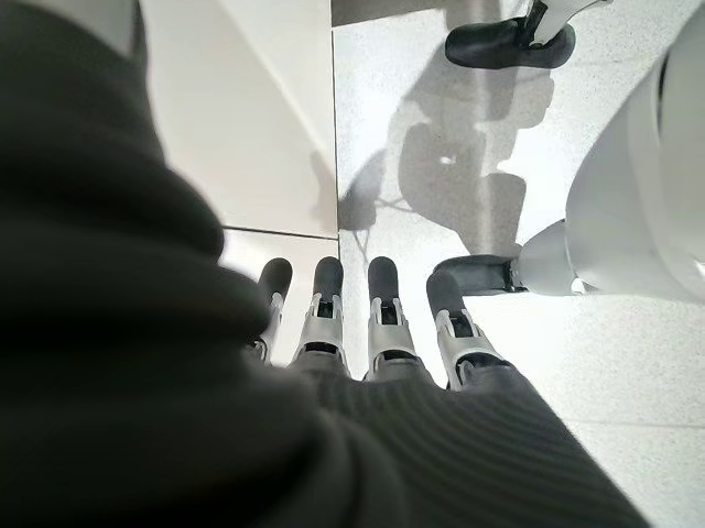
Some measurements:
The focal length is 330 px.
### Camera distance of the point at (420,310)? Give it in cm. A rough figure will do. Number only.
56

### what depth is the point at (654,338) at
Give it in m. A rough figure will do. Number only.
0.46

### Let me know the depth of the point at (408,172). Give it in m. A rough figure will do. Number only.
0.55

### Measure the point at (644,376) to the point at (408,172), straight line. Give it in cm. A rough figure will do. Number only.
46

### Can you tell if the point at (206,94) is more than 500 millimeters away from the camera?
No.

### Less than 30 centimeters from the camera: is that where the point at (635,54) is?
No.

